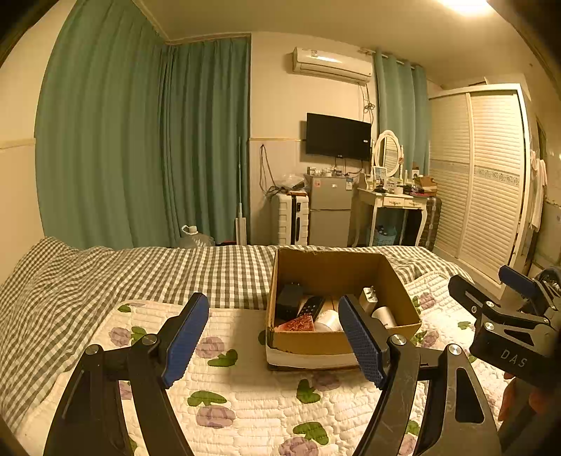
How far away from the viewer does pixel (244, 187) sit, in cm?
217.1 cm
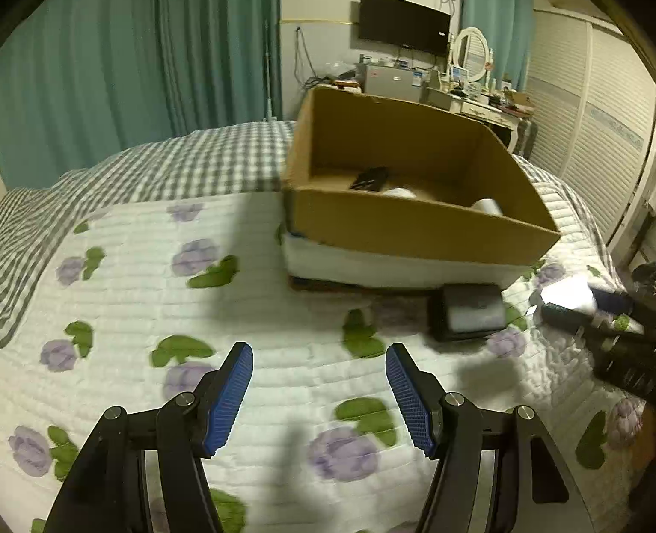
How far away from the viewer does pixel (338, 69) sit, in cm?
135.3 cm
